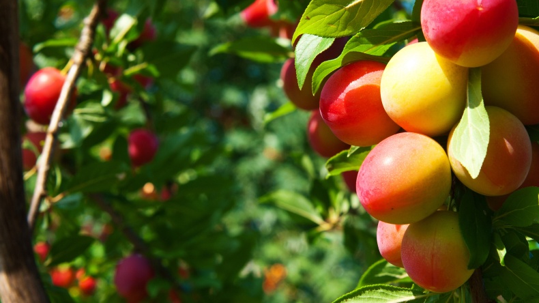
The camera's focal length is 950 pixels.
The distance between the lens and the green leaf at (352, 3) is 42 centimetres.
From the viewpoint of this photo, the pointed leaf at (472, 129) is 38 centimetres away.
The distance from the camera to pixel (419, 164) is 39 centimetres.
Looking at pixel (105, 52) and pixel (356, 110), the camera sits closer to pixel (356, 110).
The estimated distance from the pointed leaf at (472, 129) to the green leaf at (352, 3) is 8 centimetres.
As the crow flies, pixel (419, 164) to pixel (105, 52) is 43 centimetres.
